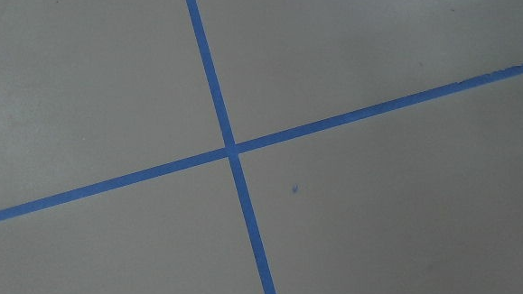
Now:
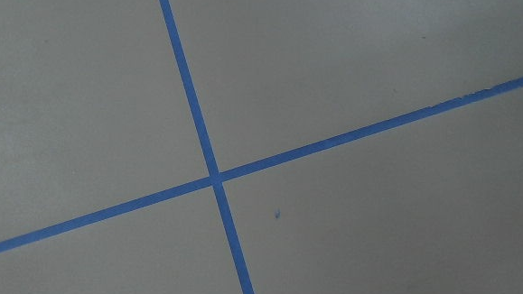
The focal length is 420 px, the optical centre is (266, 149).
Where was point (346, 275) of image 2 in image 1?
[365, 253]
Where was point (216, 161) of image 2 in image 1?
[232, 132]
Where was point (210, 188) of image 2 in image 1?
[226, 159]
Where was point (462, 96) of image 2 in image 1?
[490, 72]
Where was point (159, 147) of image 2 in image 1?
[173, 115]
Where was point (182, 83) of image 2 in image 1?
[199, 50]
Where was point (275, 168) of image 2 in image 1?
[294, 140]
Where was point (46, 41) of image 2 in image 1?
[57, 1]
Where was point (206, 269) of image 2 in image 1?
[220, 242]
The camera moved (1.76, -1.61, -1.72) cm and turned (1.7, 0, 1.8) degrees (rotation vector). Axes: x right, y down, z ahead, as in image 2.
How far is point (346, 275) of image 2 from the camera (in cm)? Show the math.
In image 1: (365, 253)
Lens distortion: small
With the camera's turn undone = (365, 253) rotated by (-1.7, 0, -1.8) degrees = (369, 263)
Parallax in x = 369 − 346 = 23 px
Pixels from centre = 369 − 266 = 103 px
Depth = (focal length × move right − pixels from centre × move ahead) ÷ parallax = (420 × 1.76 − 103 × (-1.72)) ÷ 23 = (739.2 − (-177.16)) ÷ 23 = 916.36 ÷ 23 = 39.8 cm
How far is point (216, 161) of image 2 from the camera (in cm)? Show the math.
In image 1: (232, 132)
Lens distortion: small
With the camera's turn undone = (232, 132) rotated by (-1.7, 0, -1.8) degrees = (232, 146)
Parallax in x = 232 − 216 = 16 px
Pixels from centre = 232 − 266 = -34 px
Depth = (focal length × move right − pixels from centre × move ahead) ÷ parallax = (420 × 1.76 − (-34) × (-1.72)) ÷ 16 = (739.2 − 58.48) ÷ 16 = 680.72 ÷ 16 = 42.5 cm
